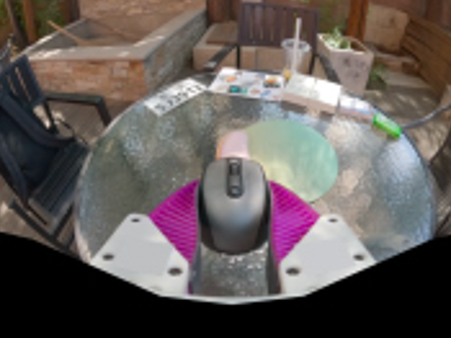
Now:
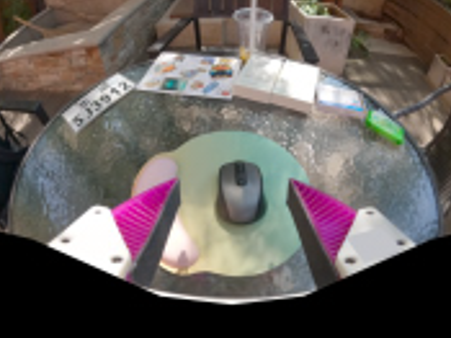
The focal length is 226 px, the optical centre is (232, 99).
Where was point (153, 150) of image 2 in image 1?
[229, 129]
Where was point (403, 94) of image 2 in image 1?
[415, 122]
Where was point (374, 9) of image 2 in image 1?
[393, 43]
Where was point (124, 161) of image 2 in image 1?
[207, 134]
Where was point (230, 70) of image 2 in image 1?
[278, 84]
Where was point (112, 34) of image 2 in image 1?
[155, 52]
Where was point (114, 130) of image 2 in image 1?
[195, 115]
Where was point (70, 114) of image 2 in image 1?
[152, 103]
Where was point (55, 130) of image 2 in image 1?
[136, 113]
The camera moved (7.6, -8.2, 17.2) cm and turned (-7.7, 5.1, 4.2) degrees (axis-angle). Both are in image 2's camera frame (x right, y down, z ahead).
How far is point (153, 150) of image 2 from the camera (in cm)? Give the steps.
Match in image 1: (229, 129)
Lens distortion: too large to triangulate
Depth ≈ 34.0 cm
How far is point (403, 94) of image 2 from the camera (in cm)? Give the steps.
Match in image 1: (415, 122)
Lens distortion: too large to triangulate
Depth ≈ 159.6 cm
